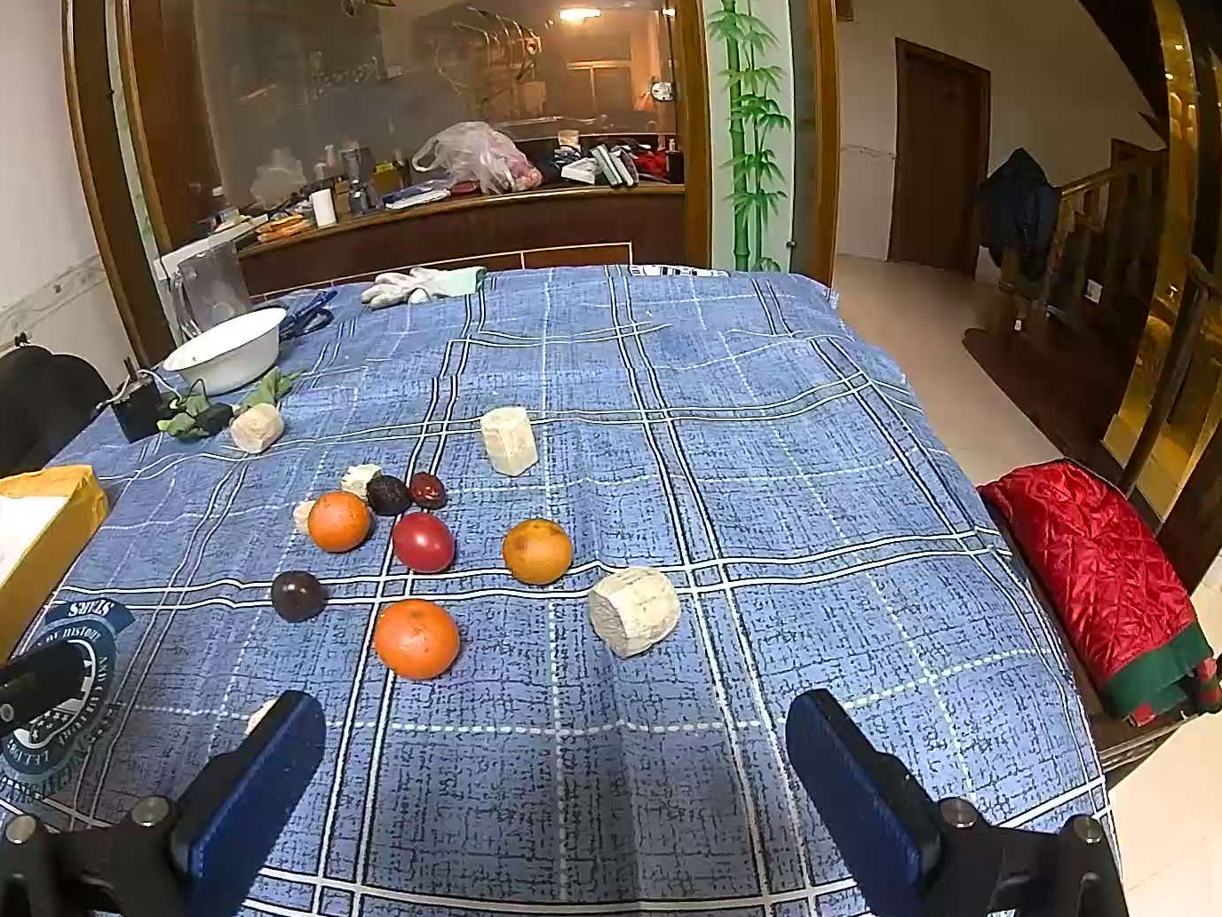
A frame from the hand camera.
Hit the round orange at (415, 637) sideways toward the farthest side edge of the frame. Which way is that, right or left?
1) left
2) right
2) right
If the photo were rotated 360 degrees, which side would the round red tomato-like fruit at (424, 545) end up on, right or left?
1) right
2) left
2) left
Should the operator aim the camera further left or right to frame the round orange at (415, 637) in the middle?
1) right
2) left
2) left
